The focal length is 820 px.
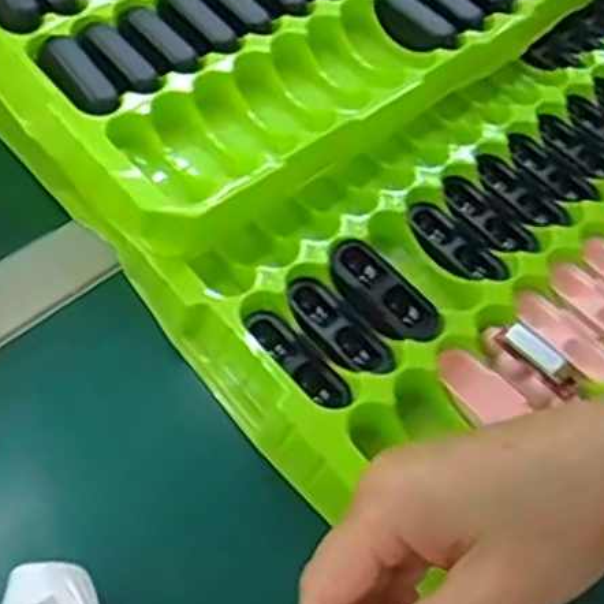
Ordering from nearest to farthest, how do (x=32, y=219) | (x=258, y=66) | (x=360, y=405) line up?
1. (x=360, y=405)
2. (x=258, y=66)
3. (x=32, y=219)

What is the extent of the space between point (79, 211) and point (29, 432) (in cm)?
12.0

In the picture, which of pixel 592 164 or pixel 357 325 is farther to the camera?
pixel 592 164

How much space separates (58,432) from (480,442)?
23.2 cm

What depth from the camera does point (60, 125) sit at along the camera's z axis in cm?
41.1

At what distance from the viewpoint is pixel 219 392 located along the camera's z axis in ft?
1.362

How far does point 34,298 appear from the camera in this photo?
0.438 meters

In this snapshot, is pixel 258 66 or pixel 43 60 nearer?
pixel 43 60

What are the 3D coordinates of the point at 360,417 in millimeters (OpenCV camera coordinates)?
(25, 52, 398)

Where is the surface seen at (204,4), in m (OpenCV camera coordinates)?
(-0.059, -0.183, 0.486)

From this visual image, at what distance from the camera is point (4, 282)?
1.442 feet

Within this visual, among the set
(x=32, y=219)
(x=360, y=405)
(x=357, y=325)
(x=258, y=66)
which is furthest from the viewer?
(x=32, y=219)

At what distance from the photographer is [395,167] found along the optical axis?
0.522 metres

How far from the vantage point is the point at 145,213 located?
40.2 cm

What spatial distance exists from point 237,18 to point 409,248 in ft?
0.569

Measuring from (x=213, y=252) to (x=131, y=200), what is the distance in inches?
2.58

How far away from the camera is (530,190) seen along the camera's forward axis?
1.678ft

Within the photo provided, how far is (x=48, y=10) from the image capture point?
0.460 m

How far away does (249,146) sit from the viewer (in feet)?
1.548

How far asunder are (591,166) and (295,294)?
0.704ft

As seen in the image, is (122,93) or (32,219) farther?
(32,219)

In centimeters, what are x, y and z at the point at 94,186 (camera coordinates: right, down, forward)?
(-10.7, -5.9, 41.3)
